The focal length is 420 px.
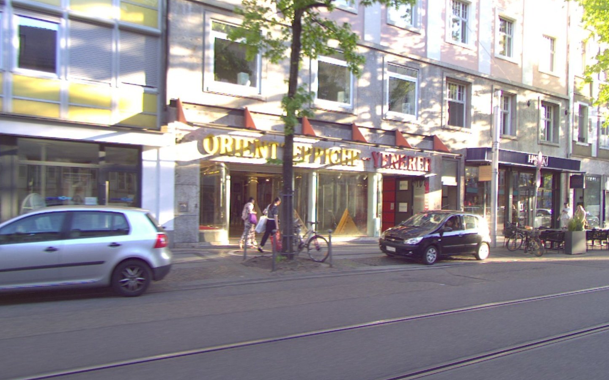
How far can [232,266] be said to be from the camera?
31.8 feet

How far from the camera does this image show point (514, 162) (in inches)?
875

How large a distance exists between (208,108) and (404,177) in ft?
33.4

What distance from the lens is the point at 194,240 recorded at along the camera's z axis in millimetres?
13294

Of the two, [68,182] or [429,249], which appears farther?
[68,182]

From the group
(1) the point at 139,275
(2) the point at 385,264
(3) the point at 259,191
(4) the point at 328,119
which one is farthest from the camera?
(3) the point at 259,191

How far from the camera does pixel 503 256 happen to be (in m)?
13.5

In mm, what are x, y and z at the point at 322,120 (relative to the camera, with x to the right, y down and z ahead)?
(687, -2550, 16099)

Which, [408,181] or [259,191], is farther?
[259,191]

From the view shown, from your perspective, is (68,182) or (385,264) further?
(68,182)

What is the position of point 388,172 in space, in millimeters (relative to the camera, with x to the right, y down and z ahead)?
(3902, -749, 19645)

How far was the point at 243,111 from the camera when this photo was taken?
46.5 feet

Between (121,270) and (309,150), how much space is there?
32.3 ft

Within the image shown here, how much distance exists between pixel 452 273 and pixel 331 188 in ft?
46.6

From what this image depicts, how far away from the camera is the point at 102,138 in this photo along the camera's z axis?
11.8m

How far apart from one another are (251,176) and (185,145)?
7.80 m

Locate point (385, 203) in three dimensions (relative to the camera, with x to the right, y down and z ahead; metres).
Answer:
(4.01, 0.66, 20.95)

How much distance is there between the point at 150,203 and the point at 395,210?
11850mm

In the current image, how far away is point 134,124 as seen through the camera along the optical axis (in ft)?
40.4

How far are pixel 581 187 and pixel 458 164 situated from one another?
510 inches

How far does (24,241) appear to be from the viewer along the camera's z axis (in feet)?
20.2

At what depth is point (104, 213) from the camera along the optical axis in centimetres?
678

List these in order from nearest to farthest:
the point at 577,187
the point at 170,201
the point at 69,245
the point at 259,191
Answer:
1. the point at 69,245
2. the point at 170,201
3. the point at 259,191
4. the point at 577,187
